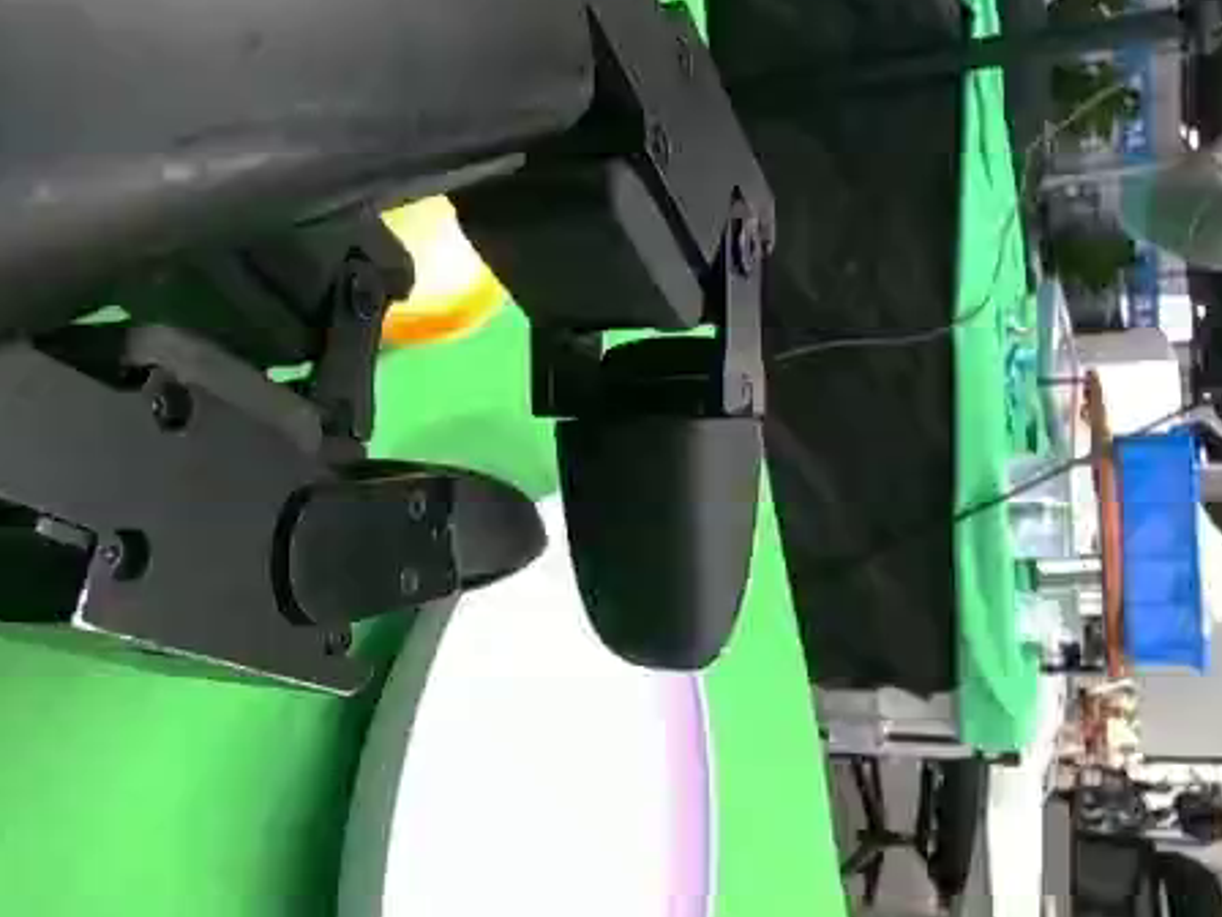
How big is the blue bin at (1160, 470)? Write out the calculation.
True size ≈ 23.1 cm
Edges: (1156, 436), (1167, 665)
Size in pixels = √((1167 - 1156)² + (665 - 436)²) = 229 px
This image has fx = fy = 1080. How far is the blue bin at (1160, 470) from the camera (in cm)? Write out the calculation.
Depth = focal length · true size / size in pixels = 1080 · 23.1 / 229 = 108.9 cm
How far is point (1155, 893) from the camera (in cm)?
326.7
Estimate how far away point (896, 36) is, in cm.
87.1
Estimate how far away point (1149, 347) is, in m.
2.013
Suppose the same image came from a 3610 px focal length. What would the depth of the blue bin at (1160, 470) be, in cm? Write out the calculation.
Depth = focal length · true size / size in pixels = 3610 · 23.1 / 229 = 364.2 cm
